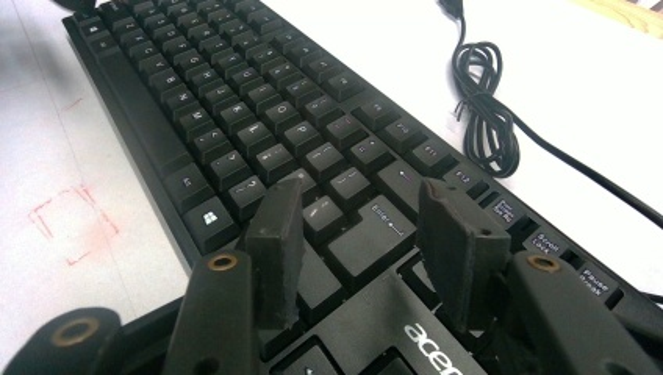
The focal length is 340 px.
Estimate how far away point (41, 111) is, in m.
0.209
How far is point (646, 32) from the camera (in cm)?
26.8
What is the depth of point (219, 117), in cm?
17.8
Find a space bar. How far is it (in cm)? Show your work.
Position in the image: (164, 149)
Opposite edges: (128, 120), (155, 104)
Apparent size = sqrt((155 - 128)^2 + (120 - 104)^2) = 31 px
Physical size ≈ 1.6 cm
Depth = focal length * physical size / apparent size = 340 * 1.6 / 31 = 17.5 cm
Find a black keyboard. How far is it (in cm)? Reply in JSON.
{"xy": [243, 111], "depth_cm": 17.7}
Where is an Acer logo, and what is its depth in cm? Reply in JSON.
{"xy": [429, 347], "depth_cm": 11.5}
